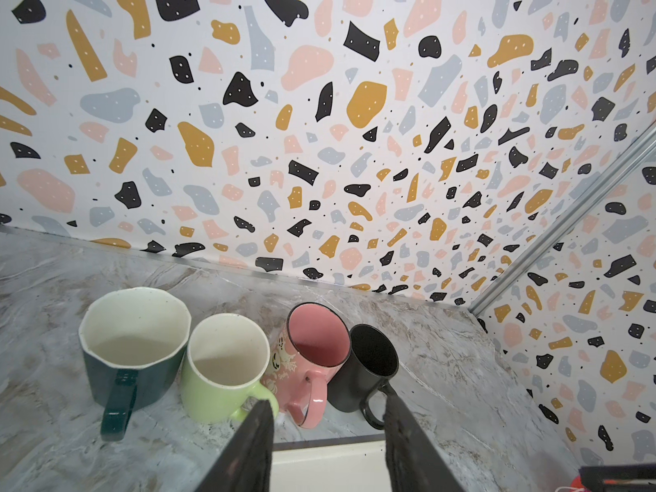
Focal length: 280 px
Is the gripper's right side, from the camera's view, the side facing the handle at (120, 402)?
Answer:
no
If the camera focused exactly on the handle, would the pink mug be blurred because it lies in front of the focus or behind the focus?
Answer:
behind the focus
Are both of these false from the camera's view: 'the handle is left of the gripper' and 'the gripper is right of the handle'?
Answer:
no
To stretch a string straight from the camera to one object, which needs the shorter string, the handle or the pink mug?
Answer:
the handle
